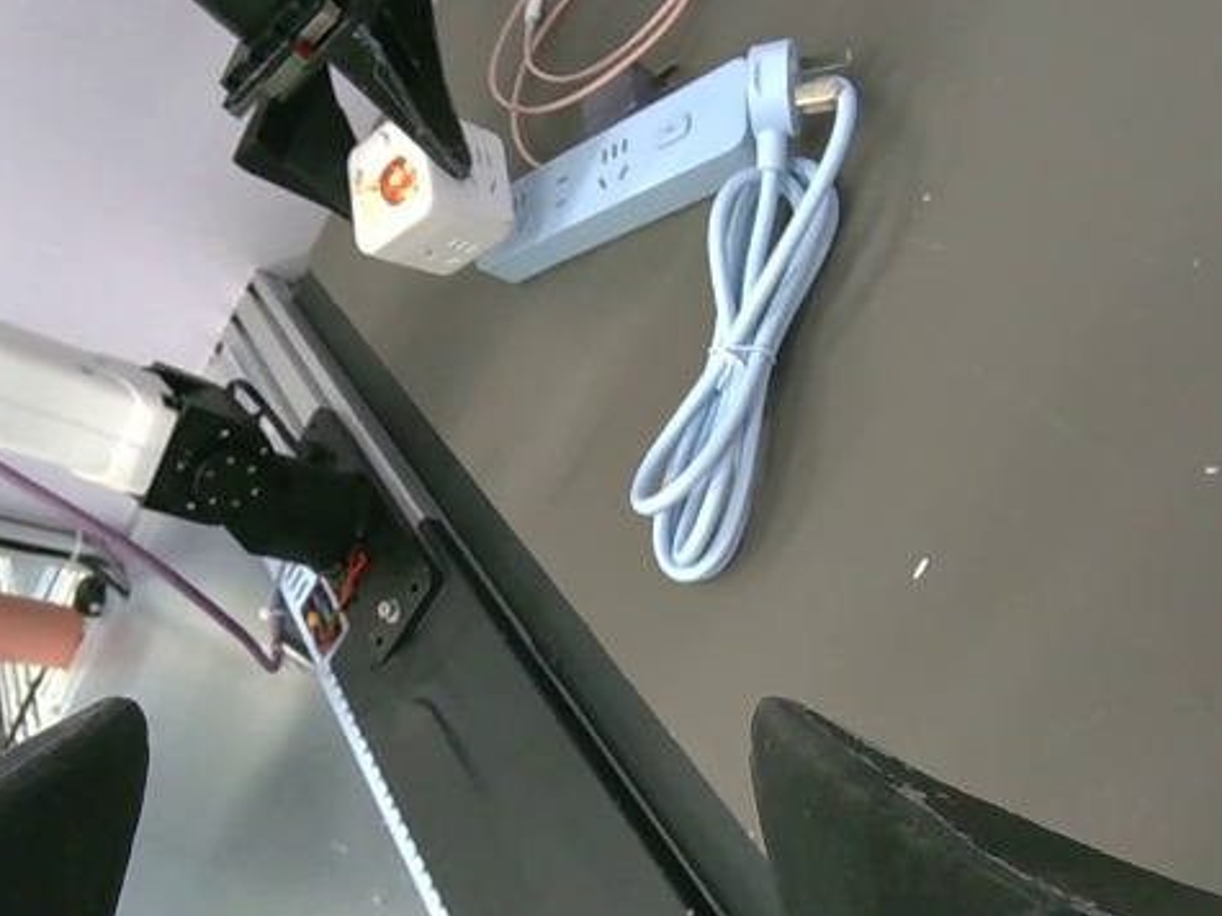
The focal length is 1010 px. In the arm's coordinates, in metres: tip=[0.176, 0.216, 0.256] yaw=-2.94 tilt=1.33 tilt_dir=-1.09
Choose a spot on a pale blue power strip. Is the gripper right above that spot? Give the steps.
Pale blue power strip: at (659, 160)
Going straight down, the gripper lands at: (1054, 822)
Error right in the image: about -0.103 m
Error up in the image: about 0.297 m
Image right, in the arm's axes = (cos(yaw), sin(yaw)) = (cos(-2.94), sin(-2.94)) = (-0.980, -0.200)
Image up, in the arm's axes = (-sin(yaw), cos(yaw)) = (0.200, -0.980)
Move = error right * image right + error up * image up = -0.103 * (-0.980, -0.200) + 0.297 * (0.200, -0.980) = (0.160, -0.270) m
Goal = tip + move = (0.176, 0.216) + (0.160, -0.270) = (0.336, -0.054) m
Length of the move = sqrt(0.160^2 + (-0.270)^2) = 0.314 m
Lined up (within 0.02 m)? 0.314 >= 0.02, so no
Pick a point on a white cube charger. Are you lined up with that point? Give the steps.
White cube charger: at (430, 222)
Going straight down, the gripper lands at: (1054, 822)
Error right in the image: about -0.187 m
Error up in the image: about 0.277 m
Image right, in the arm's axes = (cos(yaw), sin(yaw)) = (cos(-2.94), sin(-2.94)) = (-0.980, -0.200)
Image up, in the arm's axes = (-sin(yaw), cos(yaw)) = (0.200, -0.980)
Move = error right * image right + error up * image up = -0.187 * (-0.980, -0.200) + 0.277 * (0.200, -0.980) = (0.239, -0.234) m
Goal = tip + move = (0.176, 0.216) + (0.239, -0.234) = (0.415, -0.018) m
Length of the move = sqrt(0.239^2 + (-0.234)^2) = 0.334 m
Lined up (within 0.02 m)? 0.334 >= 0.02, so no
